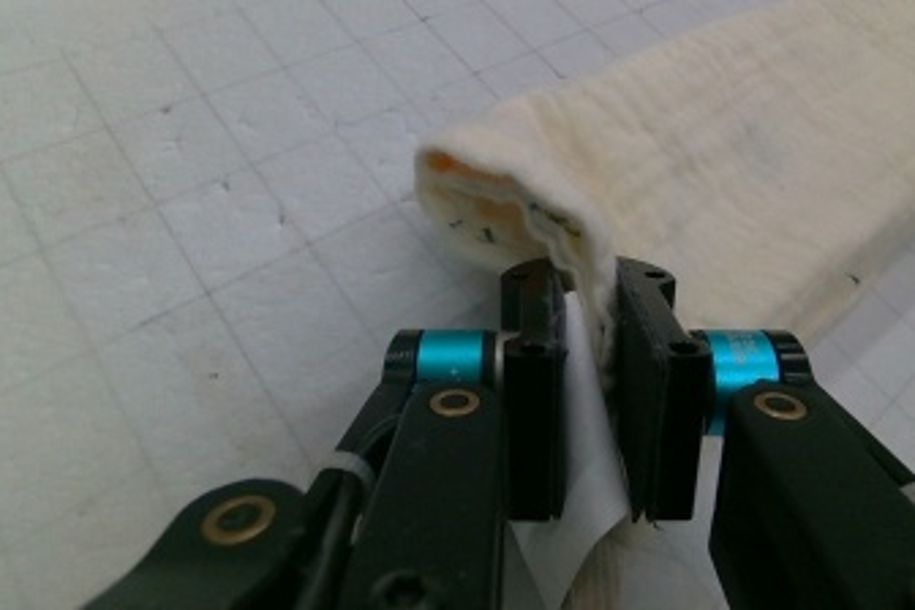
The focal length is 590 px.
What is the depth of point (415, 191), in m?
0.125
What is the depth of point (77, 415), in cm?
9.5
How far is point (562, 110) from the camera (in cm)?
12.6
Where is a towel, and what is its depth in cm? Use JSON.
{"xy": [739, 162], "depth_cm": 13.8}
